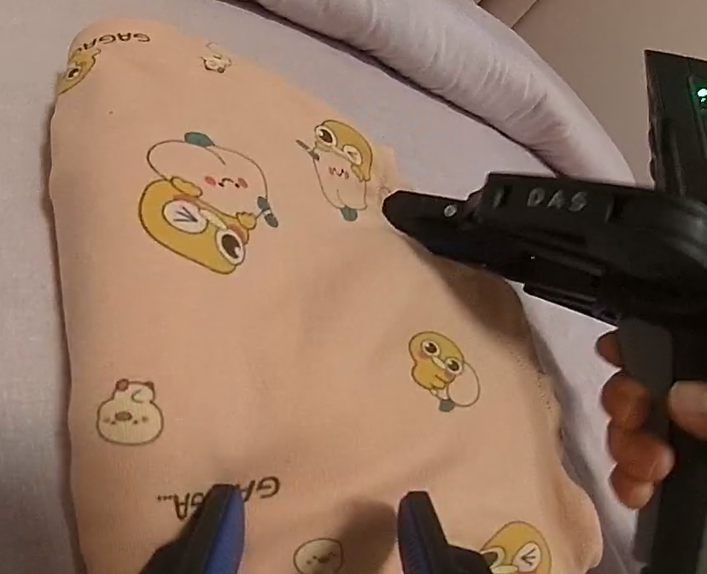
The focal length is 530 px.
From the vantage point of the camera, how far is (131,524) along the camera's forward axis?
87 millimetres

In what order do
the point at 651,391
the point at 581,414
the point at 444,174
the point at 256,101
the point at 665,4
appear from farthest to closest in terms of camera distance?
the point at 665,4 → the point at 444,174 → the point at 581,414 → the point at 256,101 → the point at 651,391

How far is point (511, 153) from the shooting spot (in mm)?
499

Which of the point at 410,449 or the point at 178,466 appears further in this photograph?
the point at 410,449

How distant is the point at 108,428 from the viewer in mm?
95

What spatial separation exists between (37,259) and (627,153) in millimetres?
1272

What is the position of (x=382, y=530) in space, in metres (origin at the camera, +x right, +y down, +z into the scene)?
(0.008, 0.061, 0.121)

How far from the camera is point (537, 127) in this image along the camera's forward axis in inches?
20.68

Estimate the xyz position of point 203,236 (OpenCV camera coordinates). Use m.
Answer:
(-0.039, -0.014, 0.134)

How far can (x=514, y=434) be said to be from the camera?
16.9cm

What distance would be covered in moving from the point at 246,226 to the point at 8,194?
0.231 ft

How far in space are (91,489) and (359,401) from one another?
2.90 inches

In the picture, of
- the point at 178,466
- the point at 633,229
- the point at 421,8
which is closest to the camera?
the point at 178,466

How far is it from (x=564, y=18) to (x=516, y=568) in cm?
148.4

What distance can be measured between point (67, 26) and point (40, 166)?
0.113 m

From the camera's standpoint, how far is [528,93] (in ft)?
1.584

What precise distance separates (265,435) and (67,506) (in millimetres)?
48

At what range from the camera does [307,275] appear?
15.4 centimetres

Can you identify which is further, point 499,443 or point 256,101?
point 256,101

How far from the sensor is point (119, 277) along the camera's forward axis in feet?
0.372

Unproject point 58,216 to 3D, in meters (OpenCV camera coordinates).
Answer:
(-0.079, -0.022, 0.125)

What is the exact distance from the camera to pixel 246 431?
11.3 cm

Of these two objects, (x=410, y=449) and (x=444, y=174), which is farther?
(x=444, y=174)
